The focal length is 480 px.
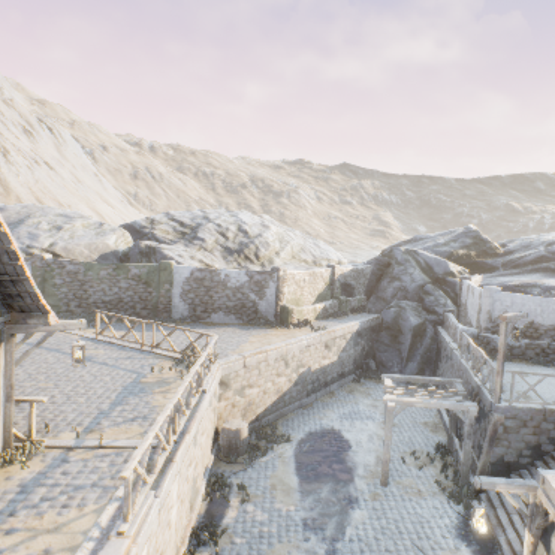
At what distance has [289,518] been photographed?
14658 mm

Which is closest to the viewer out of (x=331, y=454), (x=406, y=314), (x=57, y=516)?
(x=57, y=516)

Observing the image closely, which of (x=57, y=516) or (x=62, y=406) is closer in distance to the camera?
(x=57, y=516)

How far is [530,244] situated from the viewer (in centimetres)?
3681

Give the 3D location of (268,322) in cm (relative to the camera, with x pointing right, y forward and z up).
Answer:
(-29, 2706, -249)

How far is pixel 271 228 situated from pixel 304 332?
15895mm

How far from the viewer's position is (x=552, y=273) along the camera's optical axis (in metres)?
31.8

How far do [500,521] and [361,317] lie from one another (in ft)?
57.6

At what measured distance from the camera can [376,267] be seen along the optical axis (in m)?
34.3

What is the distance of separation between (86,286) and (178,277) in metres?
4.72

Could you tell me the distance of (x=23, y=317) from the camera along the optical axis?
11.2 metres

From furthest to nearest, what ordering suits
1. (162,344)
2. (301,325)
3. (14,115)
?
(14,115), (301,325), (162,344)

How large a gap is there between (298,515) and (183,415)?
4.91 meters

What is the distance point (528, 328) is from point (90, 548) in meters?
19.7

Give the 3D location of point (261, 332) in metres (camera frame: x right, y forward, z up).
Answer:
(-0.64, 25.02, -2.83)

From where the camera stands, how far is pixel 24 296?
35.5ft

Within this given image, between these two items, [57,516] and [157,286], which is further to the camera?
[157,286]

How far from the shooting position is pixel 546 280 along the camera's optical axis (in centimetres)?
2939

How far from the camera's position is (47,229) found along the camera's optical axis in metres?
30.6

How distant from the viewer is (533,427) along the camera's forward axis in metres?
14.8

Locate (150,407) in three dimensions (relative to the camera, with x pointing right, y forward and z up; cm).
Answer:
(-347, 1457, -371)

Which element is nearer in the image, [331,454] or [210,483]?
[210,483]

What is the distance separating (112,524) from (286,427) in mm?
13044
